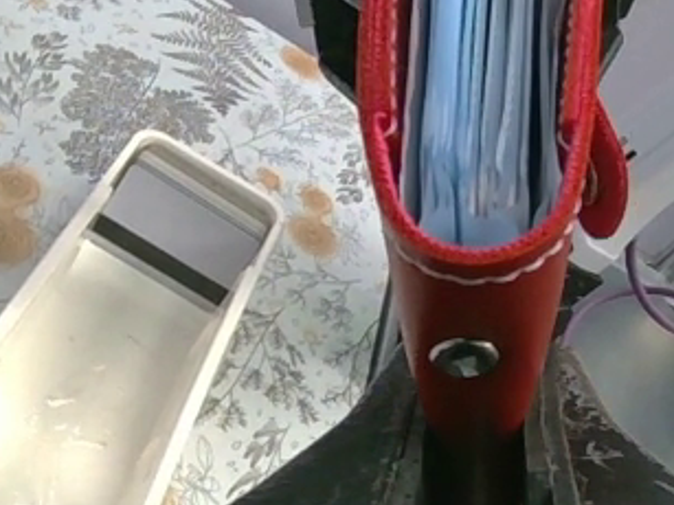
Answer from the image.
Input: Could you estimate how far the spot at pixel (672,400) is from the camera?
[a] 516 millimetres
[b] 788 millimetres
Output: b
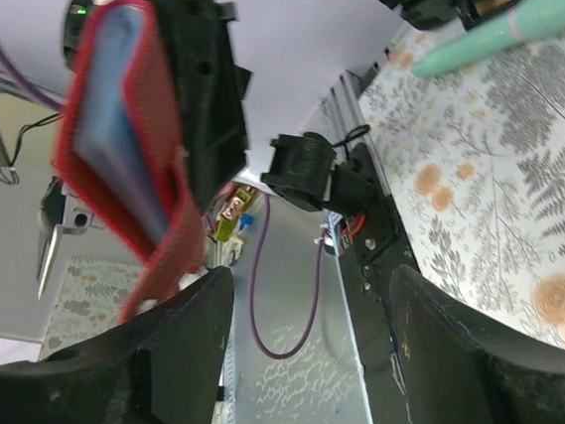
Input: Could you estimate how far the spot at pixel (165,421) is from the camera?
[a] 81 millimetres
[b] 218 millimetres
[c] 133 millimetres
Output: a
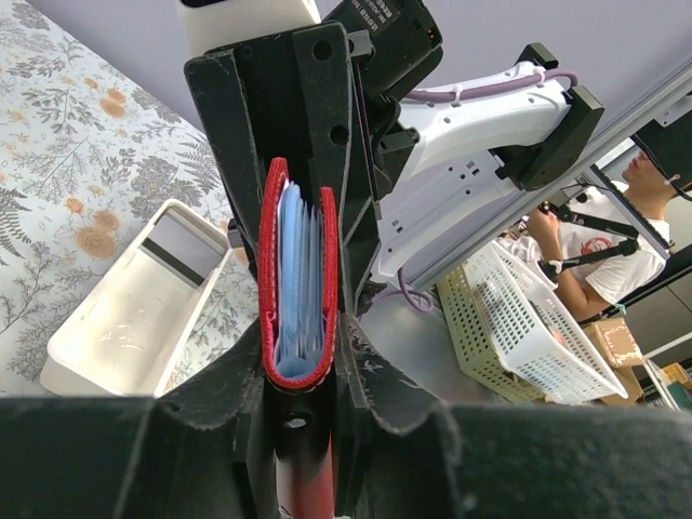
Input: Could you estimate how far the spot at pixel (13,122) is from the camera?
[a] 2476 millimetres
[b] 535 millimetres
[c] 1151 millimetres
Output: b
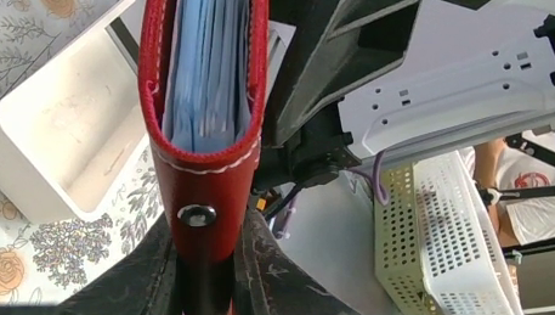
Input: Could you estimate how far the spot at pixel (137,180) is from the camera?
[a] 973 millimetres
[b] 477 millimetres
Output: b
